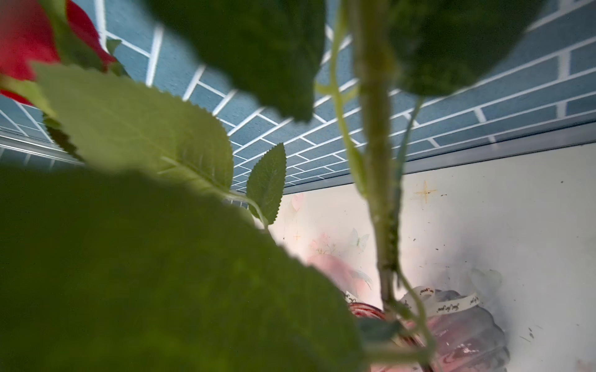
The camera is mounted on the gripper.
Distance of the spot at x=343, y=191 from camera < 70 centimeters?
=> Yep.
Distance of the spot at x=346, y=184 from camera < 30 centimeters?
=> Nope.
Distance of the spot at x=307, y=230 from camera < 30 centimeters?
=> Nope.
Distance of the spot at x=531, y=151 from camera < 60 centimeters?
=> Yep.
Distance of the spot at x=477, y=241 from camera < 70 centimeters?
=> Yep.
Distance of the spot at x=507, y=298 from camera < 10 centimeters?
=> Nope.
